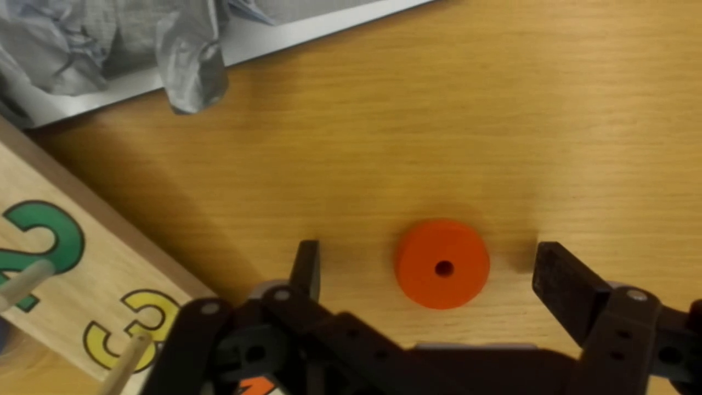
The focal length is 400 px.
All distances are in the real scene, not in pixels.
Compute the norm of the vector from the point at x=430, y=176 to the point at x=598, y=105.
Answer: Between the point at x=430, y=176 and the point at x=598, y=105, the distance is 2.7 inches.
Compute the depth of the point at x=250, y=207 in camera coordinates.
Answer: The picture puts the point at x=250, y=207 at a depth of 6.3 inches.
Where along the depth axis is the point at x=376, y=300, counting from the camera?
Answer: From the lens, the point at x=376, y=300 is about 6.8 inches away.
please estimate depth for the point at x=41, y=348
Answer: The point at x=41, y=348 lies at roughly 7.0 inches from the camera.
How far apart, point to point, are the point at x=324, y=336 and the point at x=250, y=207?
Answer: The direct distance between the point at x=324, y=336 and the point at x=250, y=207 works out to 3.3 inches.
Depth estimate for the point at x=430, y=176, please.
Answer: The depth of the point at x=430, y=176 is 6.2 inches.
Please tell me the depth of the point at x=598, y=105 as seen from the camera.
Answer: The distance from the camera to the point at x=598, y=105 comes out to 5.9 inches.
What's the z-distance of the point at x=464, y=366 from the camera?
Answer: The depth of the point at x=464, y=366 is 3.5 inches.
